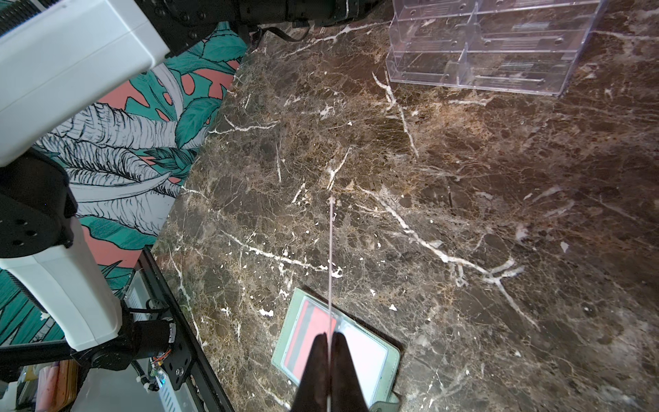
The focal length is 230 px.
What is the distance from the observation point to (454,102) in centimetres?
28.7

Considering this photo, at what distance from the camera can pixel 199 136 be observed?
678 mm

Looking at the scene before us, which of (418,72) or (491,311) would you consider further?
(418,72)

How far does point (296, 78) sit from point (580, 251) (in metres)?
0.49

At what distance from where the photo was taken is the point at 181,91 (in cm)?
61.2

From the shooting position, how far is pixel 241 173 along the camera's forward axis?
502 millimetres

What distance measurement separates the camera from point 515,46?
0.870 ft

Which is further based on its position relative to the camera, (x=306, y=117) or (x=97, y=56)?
(x=306, y=117)

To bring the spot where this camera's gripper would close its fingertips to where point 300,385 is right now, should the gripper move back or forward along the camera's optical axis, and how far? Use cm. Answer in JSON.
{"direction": "back", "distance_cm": 2.8}

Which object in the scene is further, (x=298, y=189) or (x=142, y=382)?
(x=142, y=382)

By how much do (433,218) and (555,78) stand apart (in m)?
0.18

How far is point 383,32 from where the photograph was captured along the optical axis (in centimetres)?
38.2

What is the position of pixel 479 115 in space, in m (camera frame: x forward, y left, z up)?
(0.267, -0.176, 0.106)

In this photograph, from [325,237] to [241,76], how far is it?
52.5 centimetres

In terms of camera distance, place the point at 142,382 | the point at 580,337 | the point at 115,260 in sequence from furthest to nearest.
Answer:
the point at 115,260
the point at 142,382
the point at 580,337

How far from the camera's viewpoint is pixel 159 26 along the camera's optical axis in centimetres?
19.4

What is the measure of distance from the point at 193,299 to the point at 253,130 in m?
0.36

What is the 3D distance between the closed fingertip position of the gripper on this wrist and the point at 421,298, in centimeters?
19.2

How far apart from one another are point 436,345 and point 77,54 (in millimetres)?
394

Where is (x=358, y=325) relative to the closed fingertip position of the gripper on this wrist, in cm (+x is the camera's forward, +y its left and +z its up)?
(17.9, -3.8, -7.3)

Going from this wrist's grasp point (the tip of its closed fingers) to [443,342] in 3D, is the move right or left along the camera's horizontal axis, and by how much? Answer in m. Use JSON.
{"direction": "right", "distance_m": 0.117}

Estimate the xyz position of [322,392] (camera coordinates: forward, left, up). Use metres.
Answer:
(0.064, 0.001, -0.046)

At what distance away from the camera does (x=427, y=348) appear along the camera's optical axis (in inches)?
9.34

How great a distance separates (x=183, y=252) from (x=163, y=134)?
0.31m

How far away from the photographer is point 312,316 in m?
0.31

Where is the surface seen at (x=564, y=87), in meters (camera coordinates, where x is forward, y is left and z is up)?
(0.230, -0.237, 0.118)

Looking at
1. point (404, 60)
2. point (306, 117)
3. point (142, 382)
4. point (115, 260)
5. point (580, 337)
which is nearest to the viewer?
point (580, 337)
